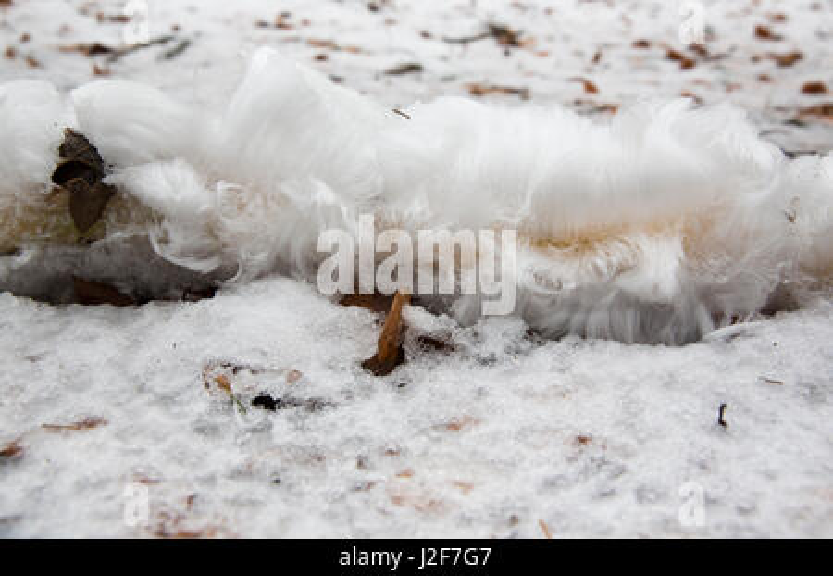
Going straight from the plant debris @ [82, 180] to pixel [791, 465] covers 9.7 inches.
The plant debris @ [82, 180] has a depth from the camera of 11.6 inches.
From where the picture was taken, the brown leaf @ [389, 341] is about 11.1 inches away.
Going straight from the brown leaf @ [389, 341] to pixel [711, 360] covers 4.3 inches.
From where the picture was taken, pixel [791, 465] is about 9.4 inches away.
The image puts pixel [110, 193] at a depth of 11.7 inches.
The depth of pixel [711, 360] is 11.1 inches.
The distance separating pixel [110, 193] and pixel [228, 347] is roughly 2.8 inches.
